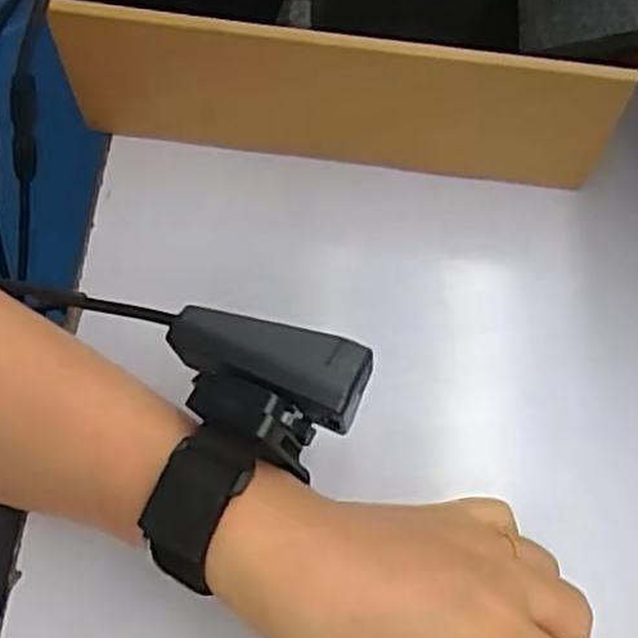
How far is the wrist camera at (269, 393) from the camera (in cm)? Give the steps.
Opposite edges: (165, 335), (355, 414)
True size: about 7.3 cm
Size in the image = sqrt((355 - 165)^2 + (414 - 335)^2) = 206 px
Focal length: about 800 px
Distance = focal length * true size / size in the image = 800 * 7.3 / 206 = 28.3 cm
